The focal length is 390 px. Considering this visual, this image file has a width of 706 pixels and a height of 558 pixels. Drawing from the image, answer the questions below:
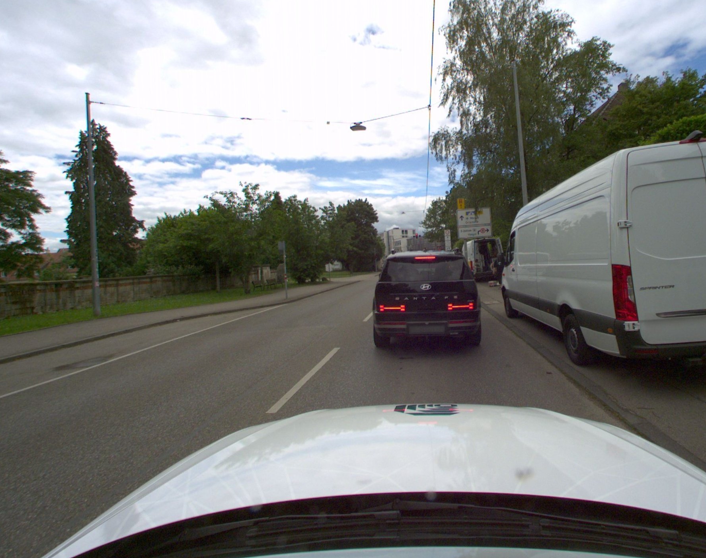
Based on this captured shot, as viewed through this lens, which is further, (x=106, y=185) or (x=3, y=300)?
(x=106, y=185)

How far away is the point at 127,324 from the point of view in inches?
548

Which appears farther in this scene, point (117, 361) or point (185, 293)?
point (185, 293)

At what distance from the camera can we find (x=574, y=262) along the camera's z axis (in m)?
4.60

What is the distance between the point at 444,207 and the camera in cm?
6121

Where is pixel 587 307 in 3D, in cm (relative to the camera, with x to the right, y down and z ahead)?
(289, 36, 433)

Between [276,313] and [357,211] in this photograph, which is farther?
[357,211]

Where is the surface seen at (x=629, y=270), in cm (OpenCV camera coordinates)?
(283, -8, 352)

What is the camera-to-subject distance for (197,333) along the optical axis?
37.2 ft

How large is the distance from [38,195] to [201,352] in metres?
52.0

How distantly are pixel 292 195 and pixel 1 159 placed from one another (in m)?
32.0

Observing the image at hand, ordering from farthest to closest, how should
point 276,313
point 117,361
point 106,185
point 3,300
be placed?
point 106,185 → point 3,300 → point 276,313 → point 117,361

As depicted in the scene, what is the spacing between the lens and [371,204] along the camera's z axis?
61.8 meters

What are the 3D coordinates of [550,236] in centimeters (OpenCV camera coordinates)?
(305, -64, 548)

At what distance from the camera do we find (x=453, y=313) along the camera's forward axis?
5.95m

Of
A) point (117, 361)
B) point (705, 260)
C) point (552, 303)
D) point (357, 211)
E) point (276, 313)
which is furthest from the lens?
point (357, 211)

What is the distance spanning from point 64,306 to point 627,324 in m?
21.5

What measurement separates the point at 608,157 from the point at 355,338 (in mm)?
5522

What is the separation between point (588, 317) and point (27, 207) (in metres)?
56.1

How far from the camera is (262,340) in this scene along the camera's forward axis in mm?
8647

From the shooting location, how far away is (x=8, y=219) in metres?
49.9

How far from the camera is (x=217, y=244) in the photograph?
23.4 metres

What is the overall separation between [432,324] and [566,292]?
2.10 m
